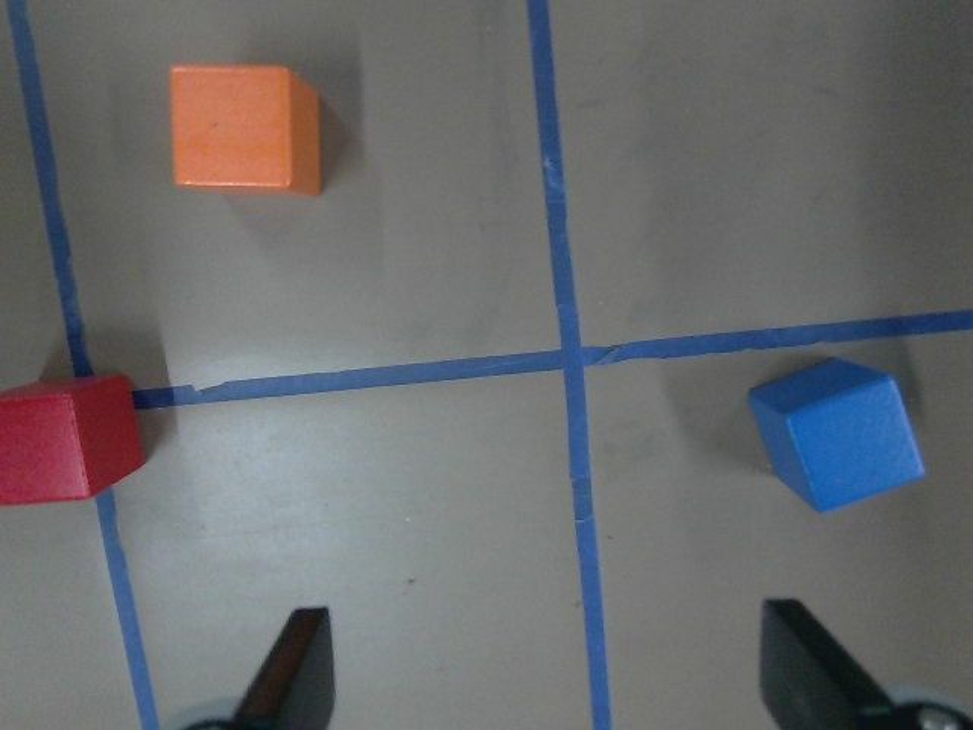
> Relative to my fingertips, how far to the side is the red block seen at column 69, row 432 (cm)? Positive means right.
-19.7
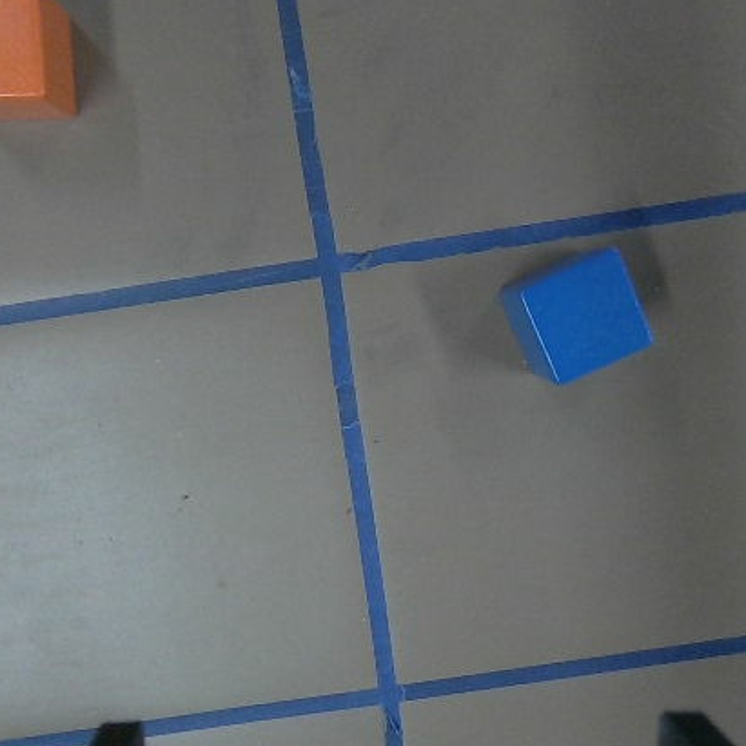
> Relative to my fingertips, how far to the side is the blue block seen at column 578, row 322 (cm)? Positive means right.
10.0
